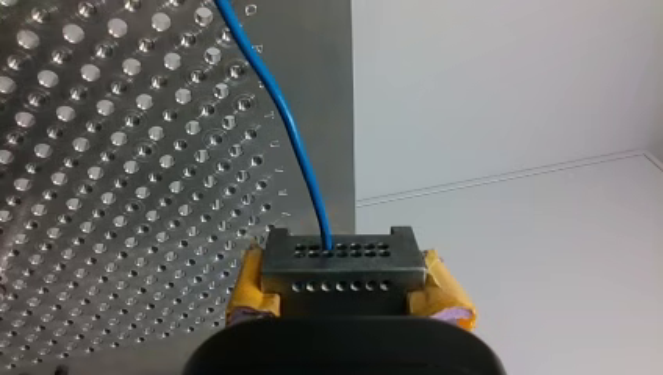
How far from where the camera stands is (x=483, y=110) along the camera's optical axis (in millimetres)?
1138

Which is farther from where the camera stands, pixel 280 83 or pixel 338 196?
pixel 338 196

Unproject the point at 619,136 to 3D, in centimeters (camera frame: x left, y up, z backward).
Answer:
(-78.4, 17.6, -129.4)

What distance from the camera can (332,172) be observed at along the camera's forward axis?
30.6cm

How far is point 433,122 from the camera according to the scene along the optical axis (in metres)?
1.132

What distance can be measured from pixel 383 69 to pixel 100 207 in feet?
2.630

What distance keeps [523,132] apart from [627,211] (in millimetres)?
326

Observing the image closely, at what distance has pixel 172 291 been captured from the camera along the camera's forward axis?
0.352 meters

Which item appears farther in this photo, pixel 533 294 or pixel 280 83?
pixel 533 294

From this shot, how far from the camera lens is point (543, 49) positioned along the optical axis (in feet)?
3.467

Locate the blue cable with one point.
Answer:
[290,133]

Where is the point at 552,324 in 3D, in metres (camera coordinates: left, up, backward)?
(-0.450, -0.254, -0.971)

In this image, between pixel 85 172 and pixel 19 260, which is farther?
pixel 19 260

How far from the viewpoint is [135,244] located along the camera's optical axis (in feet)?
1.032

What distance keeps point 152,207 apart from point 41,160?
6.5cm

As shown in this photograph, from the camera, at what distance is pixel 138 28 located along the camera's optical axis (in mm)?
223

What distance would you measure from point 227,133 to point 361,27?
2.342 feet

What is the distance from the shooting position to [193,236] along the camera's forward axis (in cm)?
31.9

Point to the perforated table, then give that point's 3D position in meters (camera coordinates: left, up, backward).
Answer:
(118, 194), at (0.130, 0.004, -0.284)
